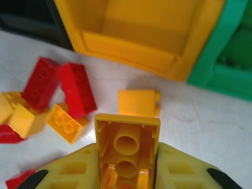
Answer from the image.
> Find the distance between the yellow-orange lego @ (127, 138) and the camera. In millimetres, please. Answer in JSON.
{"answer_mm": 86}
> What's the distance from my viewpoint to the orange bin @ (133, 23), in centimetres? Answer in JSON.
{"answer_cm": 17.8}
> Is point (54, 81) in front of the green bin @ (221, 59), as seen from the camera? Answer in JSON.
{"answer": false}
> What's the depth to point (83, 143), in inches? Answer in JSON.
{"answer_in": 8.5}
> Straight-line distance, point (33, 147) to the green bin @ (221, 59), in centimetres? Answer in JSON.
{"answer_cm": 28.0}
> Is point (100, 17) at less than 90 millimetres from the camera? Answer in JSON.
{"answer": false}
